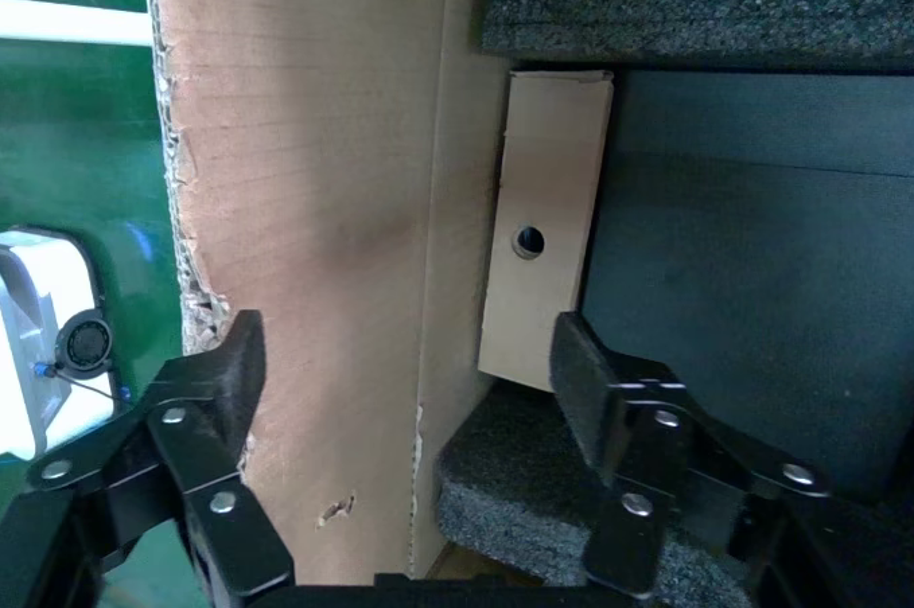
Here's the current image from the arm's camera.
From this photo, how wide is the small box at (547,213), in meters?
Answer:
0.053
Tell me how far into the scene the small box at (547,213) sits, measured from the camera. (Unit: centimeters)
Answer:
31.6
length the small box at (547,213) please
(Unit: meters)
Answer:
0.180
